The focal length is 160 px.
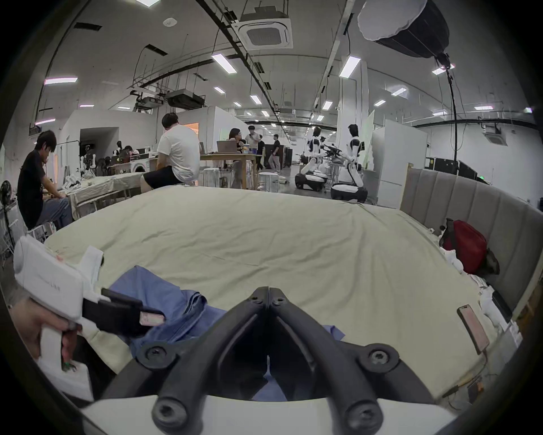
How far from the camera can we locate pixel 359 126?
4594mm

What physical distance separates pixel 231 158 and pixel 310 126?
673.4cm

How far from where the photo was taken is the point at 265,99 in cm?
654.5

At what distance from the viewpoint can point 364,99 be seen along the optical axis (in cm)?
414.1

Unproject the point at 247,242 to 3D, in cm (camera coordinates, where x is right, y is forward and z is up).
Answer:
(-7.3, 47.9, -7.5)

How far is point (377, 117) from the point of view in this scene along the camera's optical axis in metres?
5.208

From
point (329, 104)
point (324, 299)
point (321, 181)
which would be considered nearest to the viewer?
point (324, 299)

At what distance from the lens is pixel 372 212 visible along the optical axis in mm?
878

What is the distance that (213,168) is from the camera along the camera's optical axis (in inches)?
122.78

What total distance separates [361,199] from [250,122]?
7.089m

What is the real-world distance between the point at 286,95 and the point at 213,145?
445.7 cm

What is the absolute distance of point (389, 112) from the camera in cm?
493.6

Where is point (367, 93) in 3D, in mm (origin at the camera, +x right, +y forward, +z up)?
(3472, 3996, 4519)

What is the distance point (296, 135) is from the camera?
731.8 cm

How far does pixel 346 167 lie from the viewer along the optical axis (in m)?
2.827

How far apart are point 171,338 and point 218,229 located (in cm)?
40.7

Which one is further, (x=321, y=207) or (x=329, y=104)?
(x=329, y=104)

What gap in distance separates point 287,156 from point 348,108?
11.752ft

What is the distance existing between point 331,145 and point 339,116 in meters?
3.692

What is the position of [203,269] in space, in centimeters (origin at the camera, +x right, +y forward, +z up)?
(-15.9, 34.4, -12.1)

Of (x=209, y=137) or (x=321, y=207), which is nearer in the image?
(x=321, y=207)

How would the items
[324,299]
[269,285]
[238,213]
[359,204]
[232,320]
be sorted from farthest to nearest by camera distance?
[359,204], [238,213], [269,285], [324,299], [232,320]

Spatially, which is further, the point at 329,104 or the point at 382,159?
the point at 329,104
